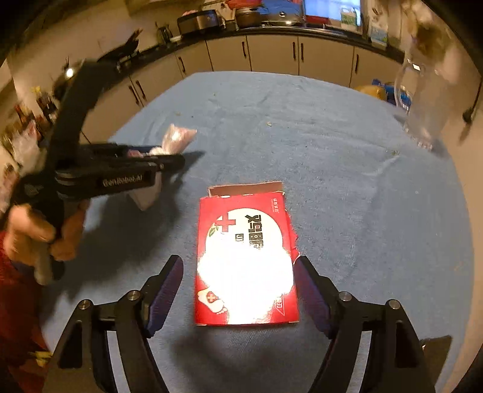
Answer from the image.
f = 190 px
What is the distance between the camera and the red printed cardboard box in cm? 12.6 centimeters
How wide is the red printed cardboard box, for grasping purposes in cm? 7.3 centimeters
